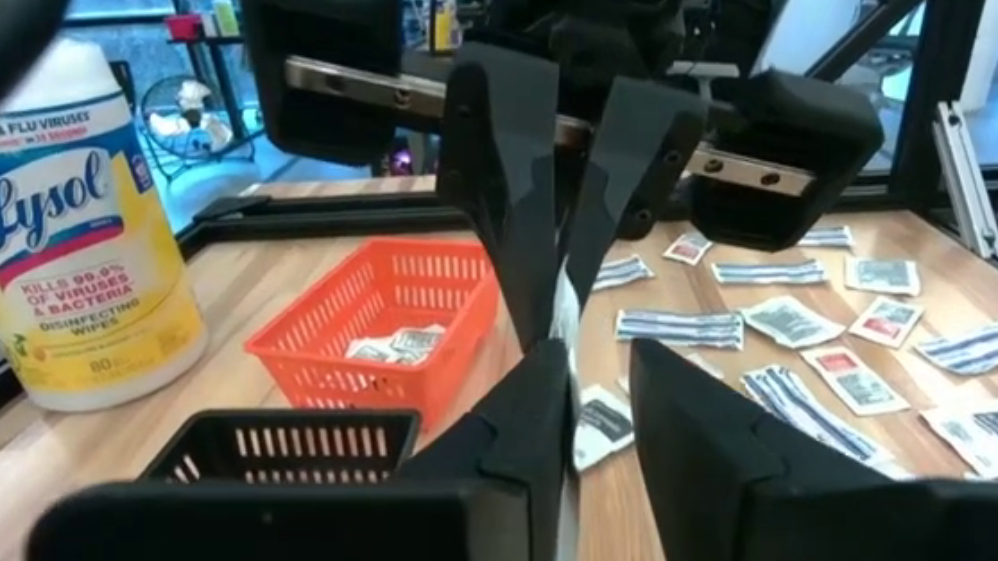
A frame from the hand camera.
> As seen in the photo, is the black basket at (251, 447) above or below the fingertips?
below
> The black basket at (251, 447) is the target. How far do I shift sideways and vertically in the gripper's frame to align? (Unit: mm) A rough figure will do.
154 left / 121 down
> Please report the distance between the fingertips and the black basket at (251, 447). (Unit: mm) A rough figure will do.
238
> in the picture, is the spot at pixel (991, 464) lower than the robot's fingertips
yes
